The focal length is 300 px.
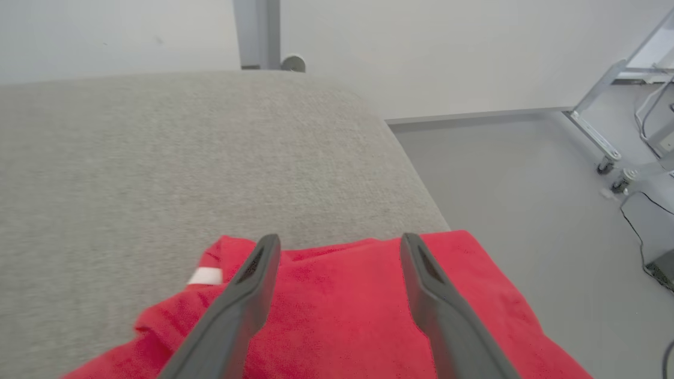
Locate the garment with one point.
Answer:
(339,312)

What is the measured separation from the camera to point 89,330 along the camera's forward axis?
0.482 ft

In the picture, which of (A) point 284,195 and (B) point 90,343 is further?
(A) point 284,195

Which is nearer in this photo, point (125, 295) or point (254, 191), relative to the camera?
point (125, 295)

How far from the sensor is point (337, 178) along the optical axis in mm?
246

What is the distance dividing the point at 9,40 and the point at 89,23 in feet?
0.309

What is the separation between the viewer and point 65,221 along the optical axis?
182 mm

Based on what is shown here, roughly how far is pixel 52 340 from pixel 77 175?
117mm

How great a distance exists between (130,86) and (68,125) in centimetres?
7.1

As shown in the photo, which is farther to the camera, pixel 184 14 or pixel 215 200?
pixel 184 14

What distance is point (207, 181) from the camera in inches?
8.74

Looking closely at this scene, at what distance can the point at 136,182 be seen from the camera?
211 millimetres

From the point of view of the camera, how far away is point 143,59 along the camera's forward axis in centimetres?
40.8

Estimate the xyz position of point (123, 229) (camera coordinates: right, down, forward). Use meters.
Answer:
(-0.138, 0.026, 0.186)

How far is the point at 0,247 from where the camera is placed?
164 millimetres

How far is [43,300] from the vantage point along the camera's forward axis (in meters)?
0.151

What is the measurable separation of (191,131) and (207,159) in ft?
0.126

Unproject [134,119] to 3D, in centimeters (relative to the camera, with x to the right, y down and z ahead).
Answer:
(-17.8, -6.1, 25.3)
